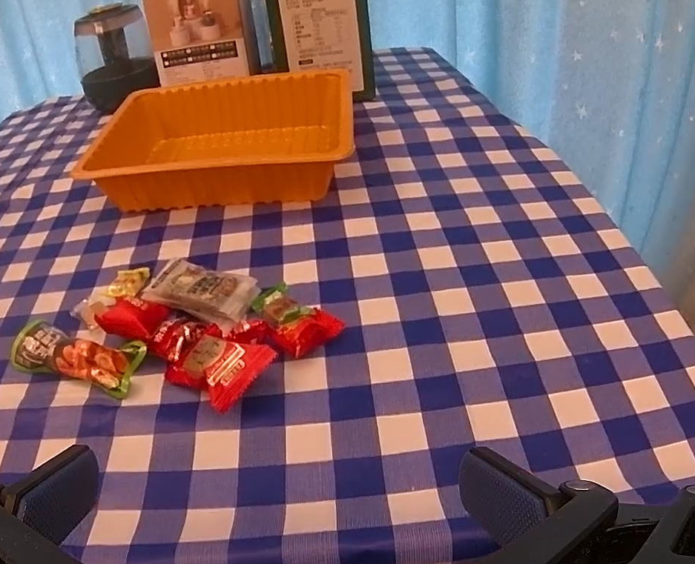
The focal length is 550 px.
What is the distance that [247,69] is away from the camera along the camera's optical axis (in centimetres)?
75.0

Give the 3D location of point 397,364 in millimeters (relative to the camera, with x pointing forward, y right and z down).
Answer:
(371, 34, 55)

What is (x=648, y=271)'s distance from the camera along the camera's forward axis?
0.43 meters

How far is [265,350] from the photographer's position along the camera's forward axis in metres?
0.35

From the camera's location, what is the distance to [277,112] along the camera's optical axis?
646mm

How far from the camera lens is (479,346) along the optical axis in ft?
1.24

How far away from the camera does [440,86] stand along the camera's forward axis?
75.3 centimetres

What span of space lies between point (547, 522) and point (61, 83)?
1.34 metres

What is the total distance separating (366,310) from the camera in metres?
0.41

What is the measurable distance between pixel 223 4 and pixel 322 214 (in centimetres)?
38.8

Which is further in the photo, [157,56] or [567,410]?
[157,56]

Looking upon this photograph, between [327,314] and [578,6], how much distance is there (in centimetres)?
82.7

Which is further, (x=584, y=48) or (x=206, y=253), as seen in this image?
(x=584, y=48)

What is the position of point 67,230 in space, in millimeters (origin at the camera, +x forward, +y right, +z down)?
(531, -292, -57)

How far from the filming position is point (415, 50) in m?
0.92

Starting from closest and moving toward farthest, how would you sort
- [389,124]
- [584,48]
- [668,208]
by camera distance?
[389,124] → [584,48] → [668,208]

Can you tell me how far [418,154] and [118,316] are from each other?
36.8cm

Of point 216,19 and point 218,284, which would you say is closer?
point 218,284

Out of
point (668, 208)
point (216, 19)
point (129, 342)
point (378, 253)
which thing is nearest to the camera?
point (129, 342)

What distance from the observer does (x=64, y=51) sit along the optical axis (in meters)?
1.05

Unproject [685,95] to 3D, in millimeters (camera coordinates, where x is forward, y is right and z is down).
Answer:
(937, 697, -382)

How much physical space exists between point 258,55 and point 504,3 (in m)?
0.47

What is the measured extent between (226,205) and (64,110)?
524mm
